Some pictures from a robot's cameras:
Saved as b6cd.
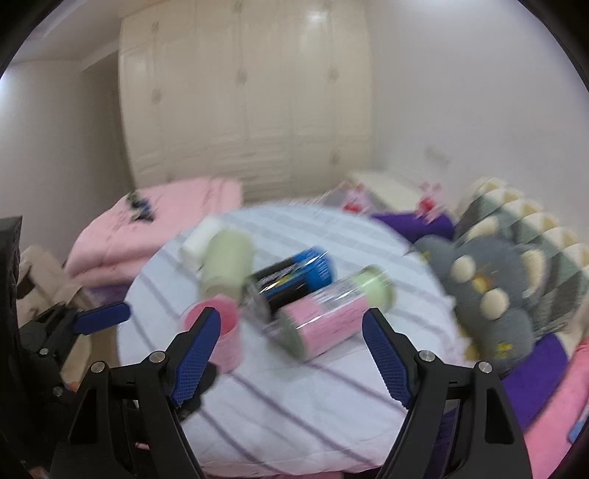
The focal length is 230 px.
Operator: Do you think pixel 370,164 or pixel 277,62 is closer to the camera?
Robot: pixel 277,62
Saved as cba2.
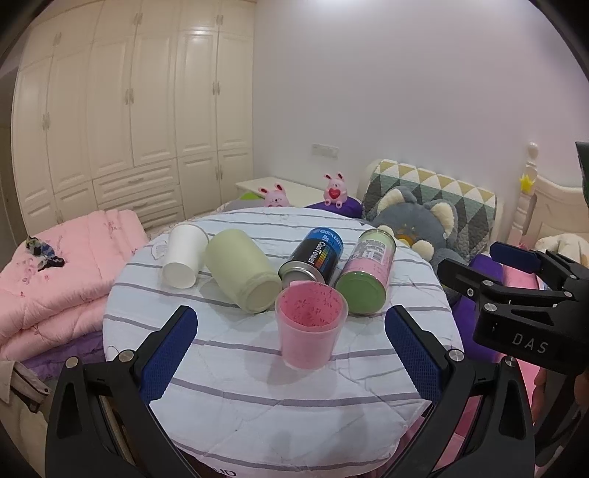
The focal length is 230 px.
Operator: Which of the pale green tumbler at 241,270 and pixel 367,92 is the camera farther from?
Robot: pixel 367,92
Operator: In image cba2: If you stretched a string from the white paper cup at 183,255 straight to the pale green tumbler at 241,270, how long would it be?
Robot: 0.10 metres
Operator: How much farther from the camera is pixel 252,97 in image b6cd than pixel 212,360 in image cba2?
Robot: 1.41 metres
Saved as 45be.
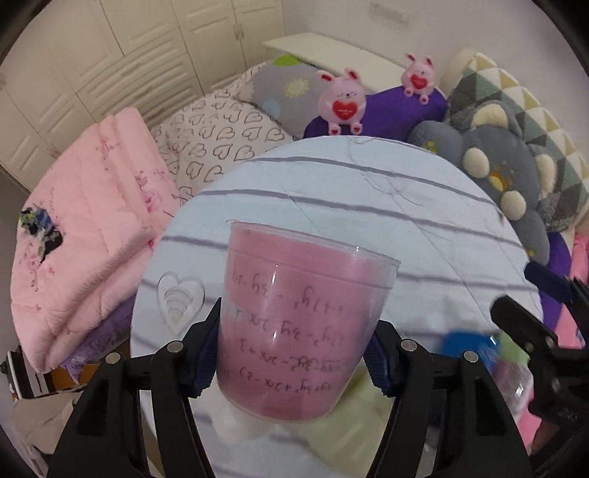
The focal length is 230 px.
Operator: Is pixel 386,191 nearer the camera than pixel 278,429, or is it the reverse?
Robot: pixel 278,429
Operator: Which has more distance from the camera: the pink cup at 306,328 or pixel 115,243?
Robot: pixel 115,243
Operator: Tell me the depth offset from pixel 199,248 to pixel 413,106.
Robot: 0.31 metres
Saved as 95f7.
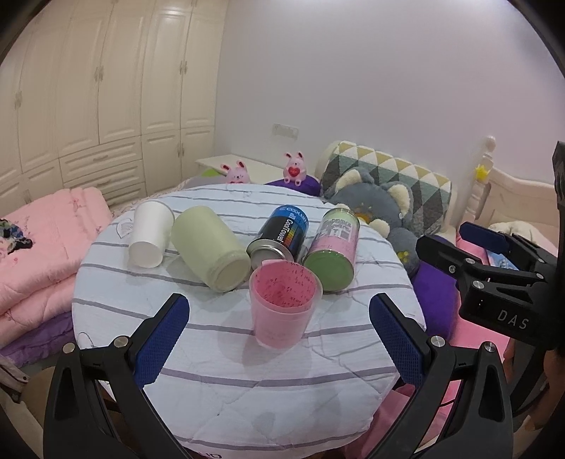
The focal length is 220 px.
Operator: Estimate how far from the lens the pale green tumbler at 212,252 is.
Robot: 0.23 metres
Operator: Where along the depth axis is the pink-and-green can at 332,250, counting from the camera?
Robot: 0.25 metres
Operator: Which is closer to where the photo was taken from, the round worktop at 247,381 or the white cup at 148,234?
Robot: the round worktop
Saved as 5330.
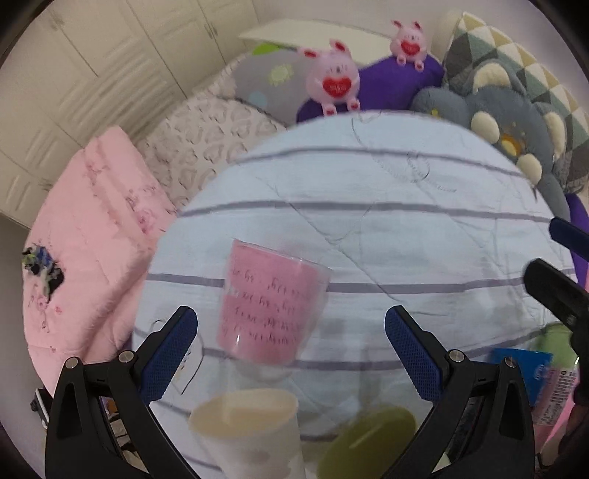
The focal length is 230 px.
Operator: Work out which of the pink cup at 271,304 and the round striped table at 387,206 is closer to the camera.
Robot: the pink cup
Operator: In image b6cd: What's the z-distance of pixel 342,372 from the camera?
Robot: 0.22 metres
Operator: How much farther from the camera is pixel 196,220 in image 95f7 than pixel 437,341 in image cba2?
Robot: 0.19 metres
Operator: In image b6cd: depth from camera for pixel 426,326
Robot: 0.26 metres
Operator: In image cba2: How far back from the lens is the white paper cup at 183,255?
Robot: 0.29 metres
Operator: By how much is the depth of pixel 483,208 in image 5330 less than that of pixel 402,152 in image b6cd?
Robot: 1.34 metres
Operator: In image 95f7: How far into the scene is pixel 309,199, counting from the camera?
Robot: 0.53 metres
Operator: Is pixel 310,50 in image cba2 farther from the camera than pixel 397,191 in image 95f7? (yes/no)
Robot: yes
